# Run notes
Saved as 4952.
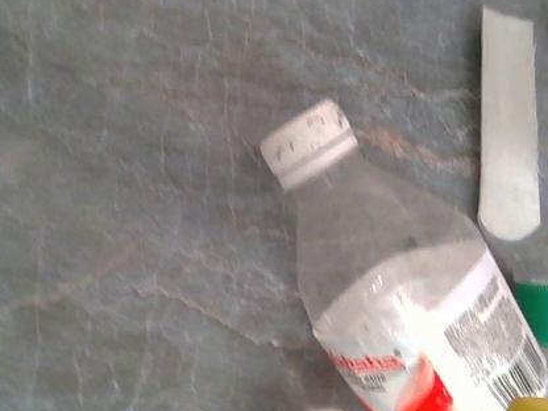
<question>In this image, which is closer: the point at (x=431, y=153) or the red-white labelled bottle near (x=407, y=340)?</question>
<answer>The red-white labelled bottle near (x=407, y=340).</answer>
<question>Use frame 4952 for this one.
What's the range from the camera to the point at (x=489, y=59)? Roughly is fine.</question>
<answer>26 cm.</answer>
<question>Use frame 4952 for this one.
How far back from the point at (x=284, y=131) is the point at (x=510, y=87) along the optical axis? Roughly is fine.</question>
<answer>7 cm.</answer>
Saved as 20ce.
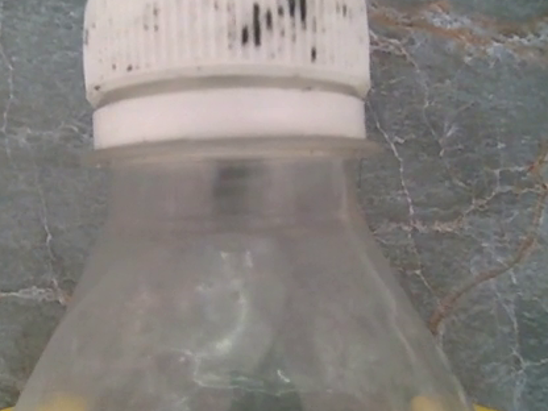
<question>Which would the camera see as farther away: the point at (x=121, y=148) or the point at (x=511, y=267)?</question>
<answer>The point at (x=511, y=267).</answer>
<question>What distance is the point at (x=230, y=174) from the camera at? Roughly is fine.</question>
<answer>7 cm.</answer>
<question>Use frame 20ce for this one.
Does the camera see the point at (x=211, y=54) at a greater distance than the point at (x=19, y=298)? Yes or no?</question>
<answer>No.</answer>
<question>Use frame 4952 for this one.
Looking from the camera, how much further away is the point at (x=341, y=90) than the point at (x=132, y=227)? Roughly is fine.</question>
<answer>5 cm.</answer>
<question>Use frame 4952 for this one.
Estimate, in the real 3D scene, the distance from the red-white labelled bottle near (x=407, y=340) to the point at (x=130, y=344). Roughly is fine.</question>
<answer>9 cm.</answer>
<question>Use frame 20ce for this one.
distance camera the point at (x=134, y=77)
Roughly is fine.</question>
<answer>7 cm.</answer>
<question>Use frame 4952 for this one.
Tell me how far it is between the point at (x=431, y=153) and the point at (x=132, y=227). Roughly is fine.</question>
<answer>15 cm.</answer>
